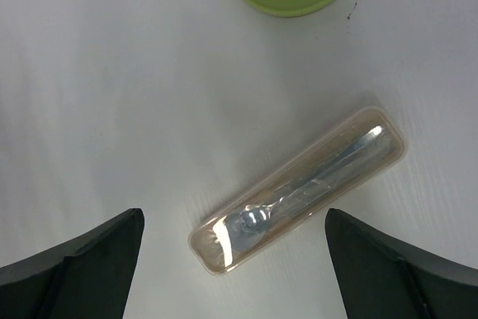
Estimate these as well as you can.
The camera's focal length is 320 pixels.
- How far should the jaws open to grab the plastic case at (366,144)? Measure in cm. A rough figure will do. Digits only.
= 5
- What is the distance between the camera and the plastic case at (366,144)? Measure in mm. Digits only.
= 259
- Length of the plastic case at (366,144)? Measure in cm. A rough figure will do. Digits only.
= 20
